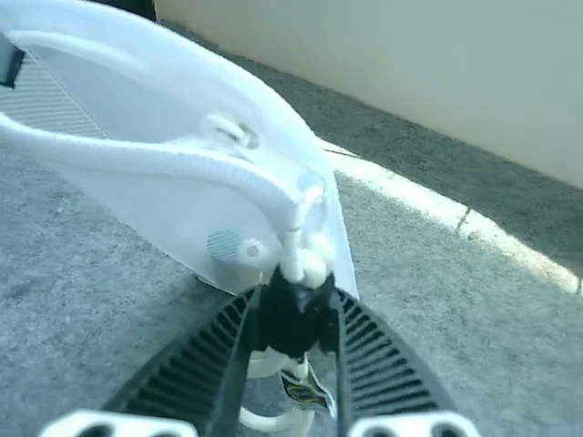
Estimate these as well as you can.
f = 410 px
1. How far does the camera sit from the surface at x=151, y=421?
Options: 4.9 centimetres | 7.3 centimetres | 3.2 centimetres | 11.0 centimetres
7.3 centimetres
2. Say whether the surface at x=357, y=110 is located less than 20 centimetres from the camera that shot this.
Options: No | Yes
No
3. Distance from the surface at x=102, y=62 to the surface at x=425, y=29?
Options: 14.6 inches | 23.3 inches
14.6 inches
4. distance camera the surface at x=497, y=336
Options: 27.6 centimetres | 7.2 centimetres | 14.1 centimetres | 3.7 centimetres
27.6 centimetres
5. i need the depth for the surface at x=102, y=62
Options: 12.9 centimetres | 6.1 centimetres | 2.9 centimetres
12.9 centimetres
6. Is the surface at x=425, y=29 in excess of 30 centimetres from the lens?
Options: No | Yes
Yes
